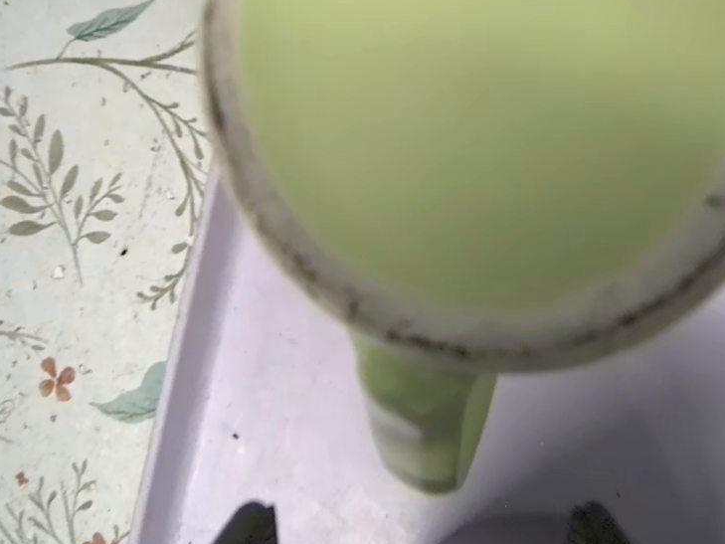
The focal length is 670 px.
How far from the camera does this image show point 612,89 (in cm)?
5.7

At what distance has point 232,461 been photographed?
19.6cm

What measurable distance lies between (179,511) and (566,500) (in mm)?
105

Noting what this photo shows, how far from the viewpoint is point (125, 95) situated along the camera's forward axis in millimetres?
188

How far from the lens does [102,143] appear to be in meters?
0.19

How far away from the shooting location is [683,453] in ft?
0.53

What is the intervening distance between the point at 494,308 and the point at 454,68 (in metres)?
0.02

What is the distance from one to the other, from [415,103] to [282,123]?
13 millimetres

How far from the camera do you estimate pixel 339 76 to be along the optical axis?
6.3 centimetres

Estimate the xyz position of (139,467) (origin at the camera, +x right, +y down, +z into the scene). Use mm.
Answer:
(-62, 50, 209)

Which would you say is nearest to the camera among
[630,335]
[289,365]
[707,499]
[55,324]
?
[630,335]

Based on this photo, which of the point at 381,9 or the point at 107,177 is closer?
the point at 381,9

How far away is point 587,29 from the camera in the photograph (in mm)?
56

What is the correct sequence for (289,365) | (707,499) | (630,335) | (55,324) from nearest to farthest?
(630,335), (707,499), (289,365), (55,324)

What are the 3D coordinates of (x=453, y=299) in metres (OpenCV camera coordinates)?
(0.009, 0.002, 0.064)

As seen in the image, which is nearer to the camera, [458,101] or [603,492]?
[458,101]

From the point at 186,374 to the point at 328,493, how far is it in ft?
0.16

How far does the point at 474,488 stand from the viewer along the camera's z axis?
177mm

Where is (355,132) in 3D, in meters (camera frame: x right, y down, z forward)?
(-0.001, -0.013, 0.064)

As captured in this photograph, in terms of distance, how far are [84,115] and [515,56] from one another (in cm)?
16.5

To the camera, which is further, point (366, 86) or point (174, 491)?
point (174, 491)

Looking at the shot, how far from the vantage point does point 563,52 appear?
0.06 metres

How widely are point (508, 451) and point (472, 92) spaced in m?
0.13
